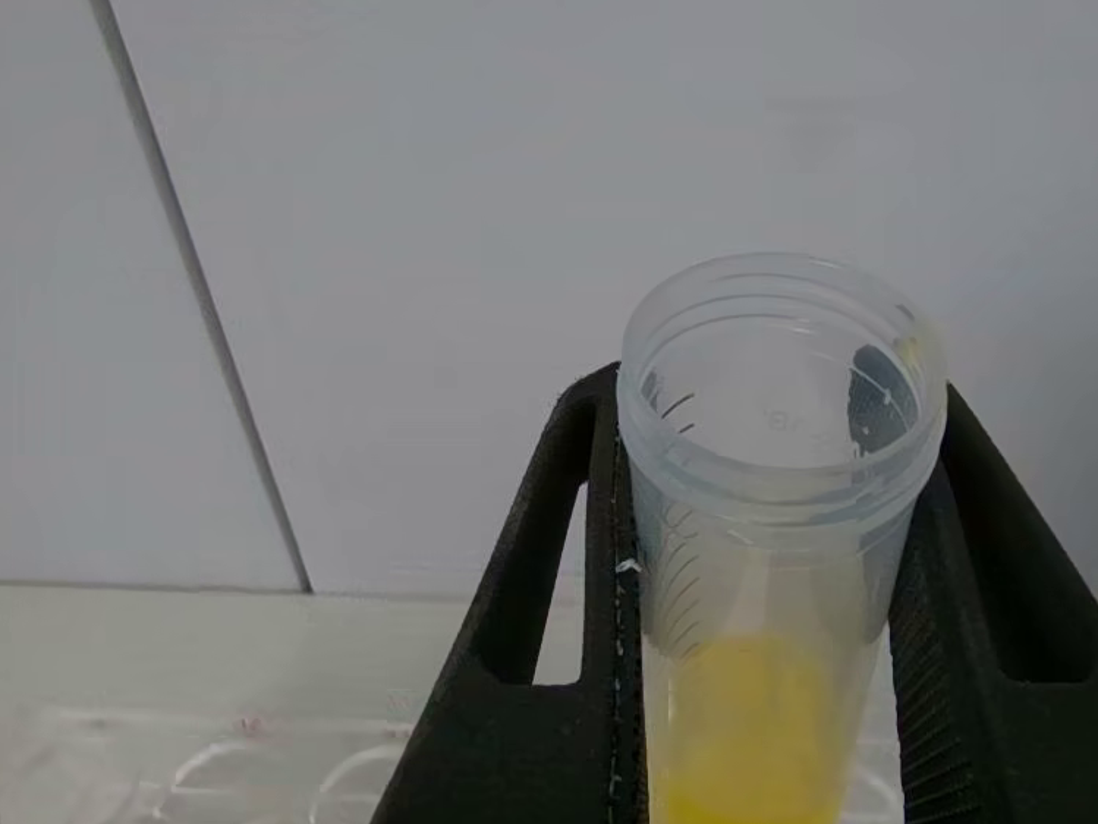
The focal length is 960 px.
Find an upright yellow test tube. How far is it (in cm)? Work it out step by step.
Location: (764, 582)
Edges: (638, 549), (902, 556)
Span in pixels = sqrt((902 - 638)^2 + (556 - 549)^2) = 264 px
Actual span: about 2.8 cm
Depth = focal length * actual span / span in pixels = 960 * 2.8 / 264 = 10.2 cm
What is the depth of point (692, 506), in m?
0.096
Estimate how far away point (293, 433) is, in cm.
30.6
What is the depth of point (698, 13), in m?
0.220
